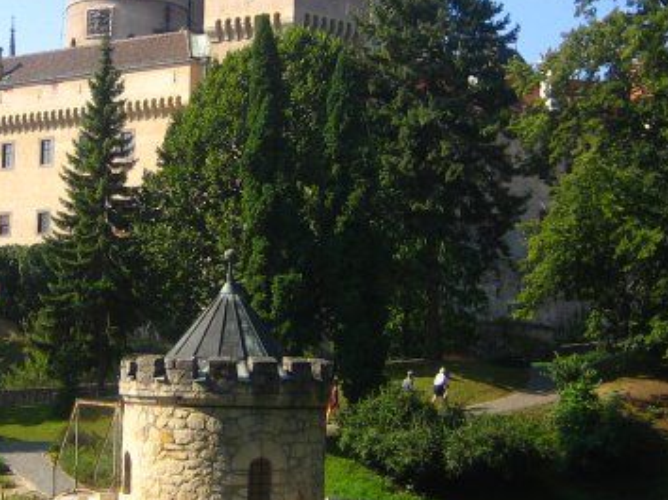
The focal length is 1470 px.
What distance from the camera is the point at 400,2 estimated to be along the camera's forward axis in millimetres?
43021

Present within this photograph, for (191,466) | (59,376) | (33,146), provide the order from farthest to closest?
1. (33,146)
2. (59,376)
3. (191,466)

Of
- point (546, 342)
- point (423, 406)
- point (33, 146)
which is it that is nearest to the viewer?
point (423, 406)

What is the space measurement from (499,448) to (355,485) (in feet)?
9.43

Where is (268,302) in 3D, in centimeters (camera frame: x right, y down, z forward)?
(-152, 123, 3421)

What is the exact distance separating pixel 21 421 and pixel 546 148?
48.8 feet

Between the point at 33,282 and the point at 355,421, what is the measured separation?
925 inches

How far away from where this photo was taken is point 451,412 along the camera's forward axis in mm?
30095

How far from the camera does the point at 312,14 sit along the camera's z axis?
5244 centimetres

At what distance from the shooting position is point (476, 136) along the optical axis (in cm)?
4182

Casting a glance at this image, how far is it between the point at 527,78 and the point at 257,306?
8451 millimetres

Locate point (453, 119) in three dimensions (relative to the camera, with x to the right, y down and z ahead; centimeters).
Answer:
(337, -369, 4182)

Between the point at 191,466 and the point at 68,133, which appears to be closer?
the point at 191,466

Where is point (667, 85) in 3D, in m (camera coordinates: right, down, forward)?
(7.21, -3.59, 32.60)

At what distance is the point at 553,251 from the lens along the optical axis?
33.2m

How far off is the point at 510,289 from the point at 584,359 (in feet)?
54.5

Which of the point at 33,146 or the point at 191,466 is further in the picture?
the point at 33,146

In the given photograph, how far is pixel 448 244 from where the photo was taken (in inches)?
1611

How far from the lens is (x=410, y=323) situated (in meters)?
41.4

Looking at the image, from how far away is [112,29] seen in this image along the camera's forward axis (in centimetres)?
6426

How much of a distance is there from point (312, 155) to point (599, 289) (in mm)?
7911

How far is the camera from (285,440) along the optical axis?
1831 centimetres
